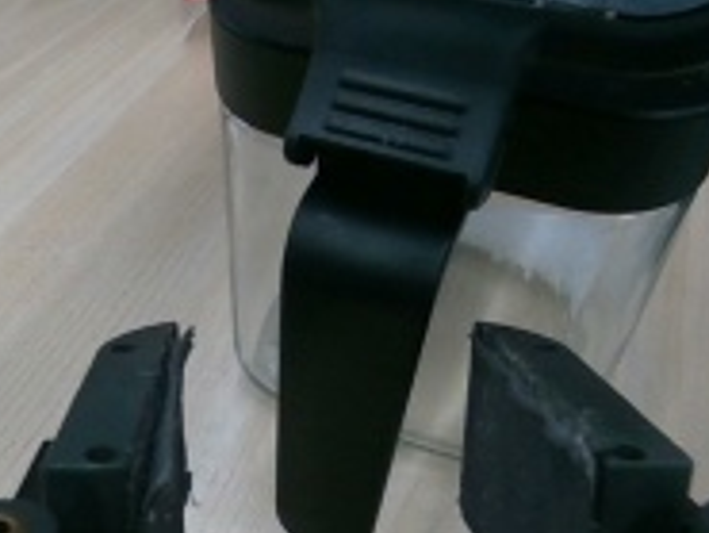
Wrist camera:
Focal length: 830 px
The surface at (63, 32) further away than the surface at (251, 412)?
yes

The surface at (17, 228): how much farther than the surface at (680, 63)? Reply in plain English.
Subtracting the depth of the surface at (680, 63) from that of the surface at (17, 228) gives 0.107 metres.

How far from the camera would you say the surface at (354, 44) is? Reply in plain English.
In camera coordinates, the surface at (354, 44) has a depth of 0.100 metres.

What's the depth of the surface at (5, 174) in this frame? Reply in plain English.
The depth of the surface at (5, 174) is 0.221 metres.

